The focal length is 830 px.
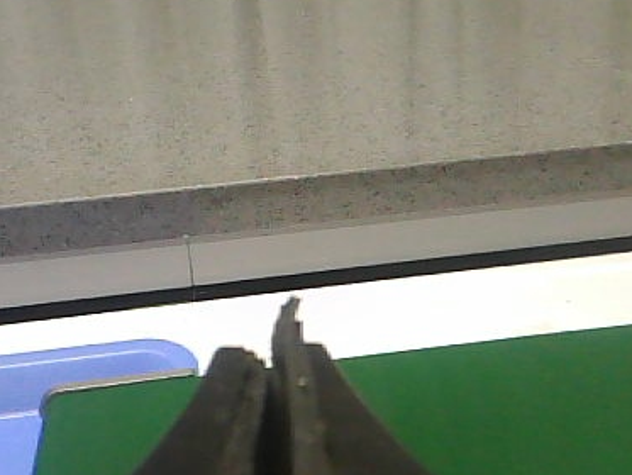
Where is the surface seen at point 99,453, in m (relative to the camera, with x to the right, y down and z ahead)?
(-0.103, 0.102, 0.393)

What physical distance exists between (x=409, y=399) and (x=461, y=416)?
0.087 feet

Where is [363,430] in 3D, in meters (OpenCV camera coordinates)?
(0.005, 0.021, 0.093)

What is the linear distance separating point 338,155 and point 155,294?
0.171 metres

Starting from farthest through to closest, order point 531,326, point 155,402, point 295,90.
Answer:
1. point 295,90
2. point 531,326
3. point 155,402

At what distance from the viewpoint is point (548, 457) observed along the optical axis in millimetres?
380

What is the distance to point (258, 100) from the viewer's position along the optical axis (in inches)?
27.99

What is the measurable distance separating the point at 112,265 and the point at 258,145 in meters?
0.141

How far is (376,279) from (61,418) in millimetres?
289

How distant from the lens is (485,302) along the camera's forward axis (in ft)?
1.972

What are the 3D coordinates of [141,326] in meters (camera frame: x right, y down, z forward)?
(-0.125, 0.064, 0.590)

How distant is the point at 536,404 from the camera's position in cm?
40.9

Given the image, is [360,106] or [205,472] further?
[360,106]

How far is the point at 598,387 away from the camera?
41.7 centimetres

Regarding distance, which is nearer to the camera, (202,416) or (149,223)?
(202,416)

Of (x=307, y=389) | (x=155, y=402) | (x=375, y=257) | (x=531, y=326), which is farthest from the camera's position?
(x=375, y=257)

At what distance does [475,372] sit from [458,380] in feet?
0.036

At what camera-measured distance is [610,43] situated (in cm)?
78.3

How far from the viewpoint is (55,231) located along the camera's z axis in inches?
22.40

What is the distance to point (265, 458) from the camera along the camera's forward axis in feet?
0.353

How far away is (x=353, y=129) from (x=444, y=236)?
108mm

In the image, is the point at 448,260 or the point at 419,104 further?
the point at 419,104

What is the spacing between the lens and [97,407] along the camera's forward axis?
16.41 inches
